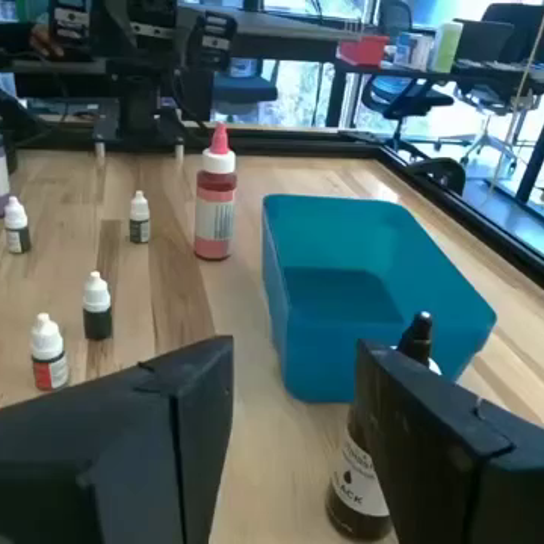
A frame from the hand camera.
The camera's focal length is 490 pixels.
Relative to the red-tipped bottle at 216,176, does the gripper go toward or away from it when sliding slightly right in the camera's view? Format: JSON
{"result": "away from"}

Which thirds line would the teal box at 357,269 have to cross the centre of the frame to reach: left or right? Format: JSON
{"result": "left"}

